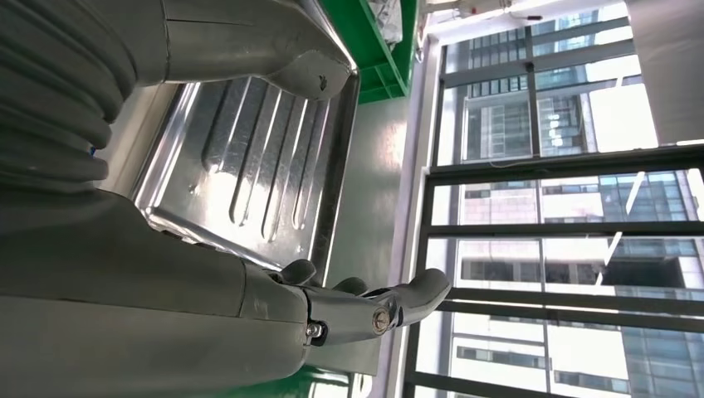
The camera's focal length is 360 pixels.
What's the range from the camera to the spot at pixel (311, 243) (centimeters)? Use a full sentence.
The scene depth at the spot at pixel (311, 243) is 40.1 cm.
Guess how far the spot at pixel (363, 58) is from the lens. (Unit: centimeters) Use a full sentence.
The depth of the spot at pixel (363, 58) is 52.9 cm.
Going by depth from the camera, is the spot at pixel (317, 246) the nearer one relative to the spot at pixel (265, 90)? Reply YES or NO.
NO
